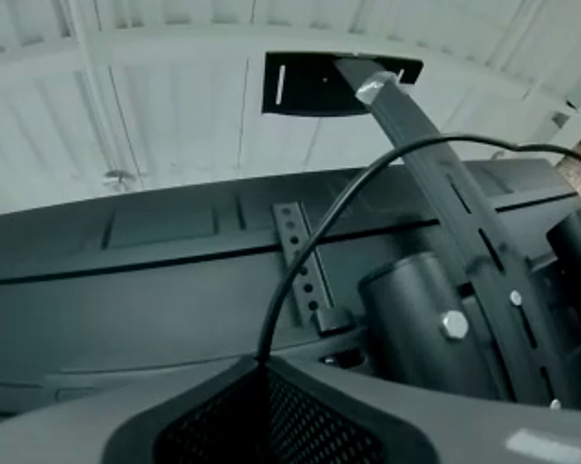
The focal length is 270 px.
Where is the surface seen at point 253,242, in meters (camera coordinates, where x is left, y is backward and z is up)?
(0.038, -0.282, -0.011)

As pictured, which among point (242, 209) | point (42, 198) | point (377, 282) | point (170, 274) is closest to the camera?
point (377, 282)

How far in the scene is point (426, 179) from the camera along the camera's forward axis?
0.236m

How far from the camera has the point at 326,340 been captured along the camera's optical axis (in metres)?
0.163

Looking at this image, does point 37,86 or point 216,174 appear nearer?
point 37,86

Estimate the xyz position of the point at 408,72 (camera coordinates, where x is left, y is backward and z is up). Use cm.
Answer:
(-19.5, -39.7, 25.5)

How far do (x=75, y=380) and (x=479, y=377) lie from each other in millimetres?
214

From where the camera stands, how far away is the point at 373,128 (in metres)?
2.081

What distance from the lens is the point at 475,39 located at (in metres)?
1.511

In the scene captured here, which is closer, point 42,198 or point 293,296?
point 293,296

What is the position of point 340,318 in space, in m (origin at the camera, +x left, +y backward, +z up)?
(-0.033, -0.174, -0.056)

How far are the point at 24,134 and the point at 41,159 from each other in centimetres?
23.6

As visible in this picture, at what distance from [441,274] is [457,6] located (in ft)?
6.733

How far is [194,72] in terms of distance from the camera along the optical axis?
4.302ft

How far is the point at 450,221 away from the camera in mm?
216

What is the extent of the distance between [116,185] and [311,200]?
1.390m

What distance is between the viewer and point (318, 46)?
124.5 centimetres

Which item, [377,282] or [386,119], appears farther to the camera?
[386,119]

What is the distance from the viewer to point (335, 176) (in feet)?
1.284

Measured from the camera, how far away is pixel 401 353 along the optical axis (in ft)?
0.413

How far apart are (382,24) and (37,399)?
1.941m

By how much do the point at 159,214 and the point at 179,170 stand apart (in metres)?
1.808

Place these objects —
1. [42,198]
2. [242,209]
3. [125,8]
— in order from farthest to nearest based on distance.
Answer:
[42,198] → [125,8] → [242,209]
